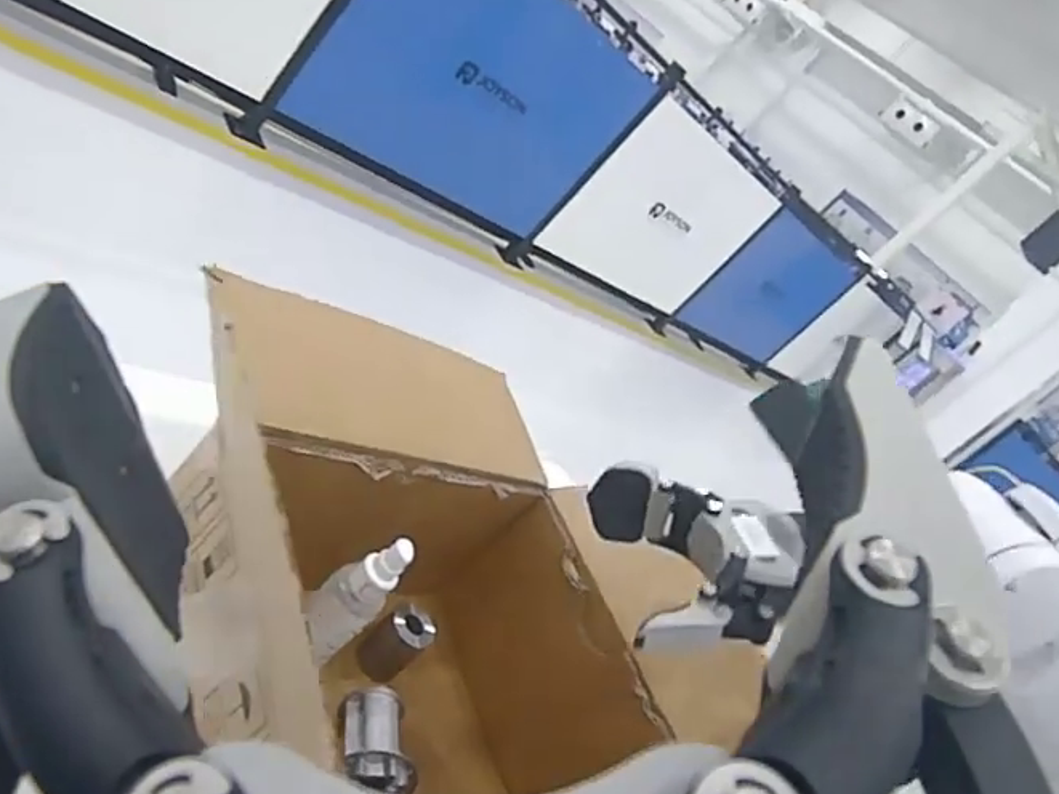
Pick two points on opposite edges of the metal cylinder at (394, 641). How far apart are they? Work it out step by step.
Actual size ≈ 6.1 cm
Edges: (362, 670), (425, 615)
Size in pixels = √((425 - 362)² + (670 - 615)²) = 84 px
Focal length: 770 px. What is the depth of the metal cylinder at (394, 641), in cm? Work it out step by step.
Depth = focal length × actual size / size in pixels = 770 × 6.1 / 84 = 55.9 cm
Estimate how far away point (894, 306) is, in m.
4.97
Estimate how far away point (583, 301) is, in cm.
394.0
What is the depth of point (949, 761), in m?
0.08
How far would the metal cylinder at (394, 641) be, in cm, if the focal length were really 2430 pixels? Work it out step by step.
Depth = focal length × actual size / size in pixels = 2430 × 6.1 / 84 = 176.5 cm
